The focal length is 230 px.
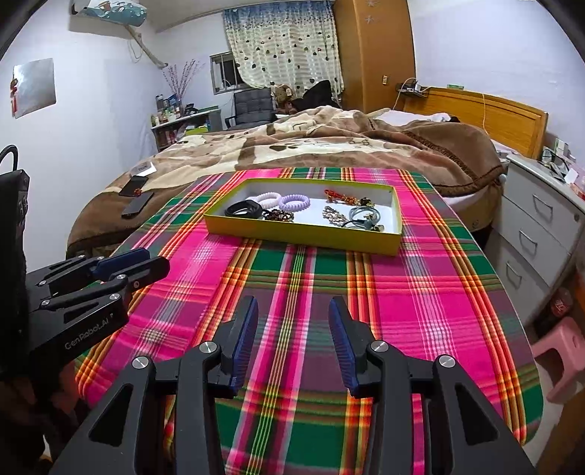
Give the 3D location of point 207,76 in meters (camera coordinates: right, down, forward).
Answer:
(-1.025, -1.980, 2.185)

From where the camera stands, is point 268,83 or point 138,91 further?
point 268,83

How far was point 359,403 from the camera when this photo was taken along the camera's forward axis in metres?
0.13

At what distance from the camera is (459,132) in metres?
0.70

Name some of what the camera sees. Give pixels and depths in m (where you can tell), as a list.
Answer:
- pink stool (564, 353)
- shallow yellow-green box (301, 238): 0.299 m

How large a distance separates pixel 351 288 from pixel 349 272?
2.6 centimetres

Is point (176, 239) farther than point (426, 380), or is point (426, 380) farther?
point (176, 239)

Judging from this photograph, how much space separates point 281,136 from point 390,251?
109.7 cm

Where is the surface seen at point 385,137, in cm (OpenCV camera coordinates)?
(48.9, -53.3, 107.3)

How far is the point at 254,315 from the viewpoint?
109 mm

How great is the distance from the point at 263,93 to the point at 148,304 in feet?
8.79

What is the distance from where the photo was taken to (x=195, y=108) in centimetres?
228.2

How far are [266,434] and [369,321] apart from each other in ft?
0.44

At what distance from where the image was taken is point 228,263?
0.29m

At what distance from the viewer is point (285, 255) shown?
29.1 centimetres

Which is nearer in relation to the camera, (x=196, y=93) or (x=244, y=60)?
(x=244, y=60)

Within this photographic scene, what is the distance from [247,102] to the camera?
231.6cm

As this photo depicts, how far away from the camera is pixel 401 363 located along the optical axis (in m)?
0.07
